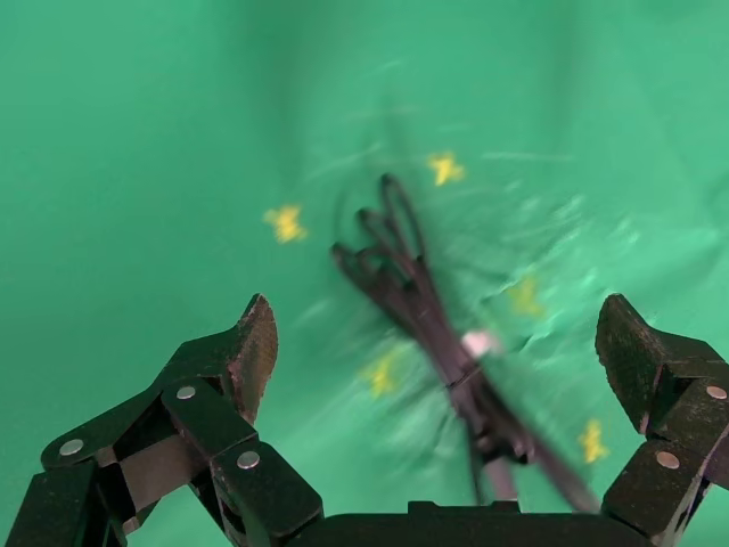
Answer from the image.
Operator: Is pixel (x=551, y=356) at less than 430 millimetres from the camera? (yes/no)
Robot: yes
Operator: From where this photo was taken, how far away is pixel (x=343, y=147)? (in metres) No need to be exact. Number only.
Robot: 0.21
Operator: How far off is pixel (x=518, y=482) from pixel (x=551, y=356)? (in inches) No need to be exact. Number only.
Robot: 2
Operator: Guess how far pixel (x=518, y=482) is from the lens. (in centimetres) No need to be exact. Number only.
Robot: 19
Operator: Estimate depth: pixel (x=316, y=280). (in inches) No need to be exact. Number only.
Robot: 8
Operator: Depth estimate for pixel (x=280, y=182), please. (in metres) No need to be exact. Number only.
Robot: 0.20
